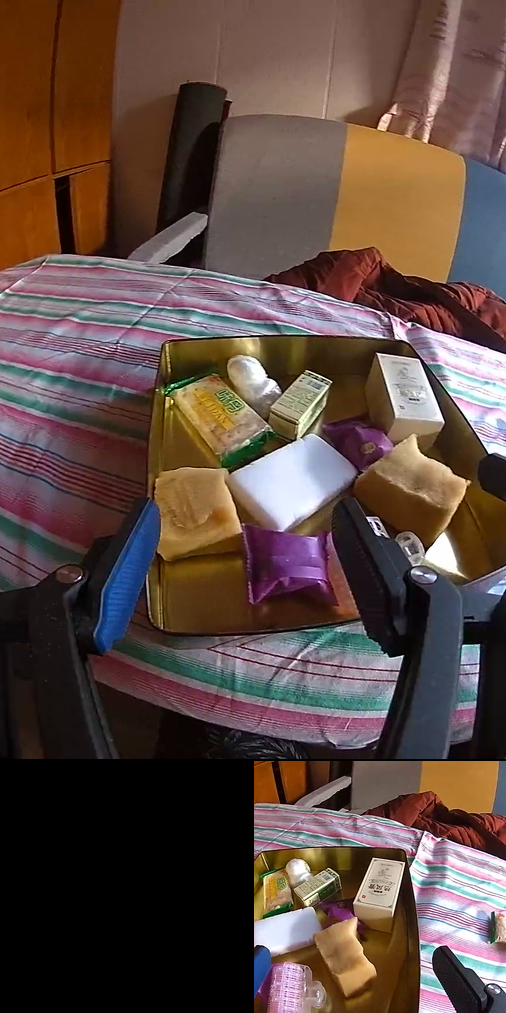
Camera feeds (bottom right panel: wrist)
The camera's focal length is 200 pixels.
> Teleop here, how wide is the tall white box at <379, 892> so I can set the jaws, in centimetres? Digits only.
5.2
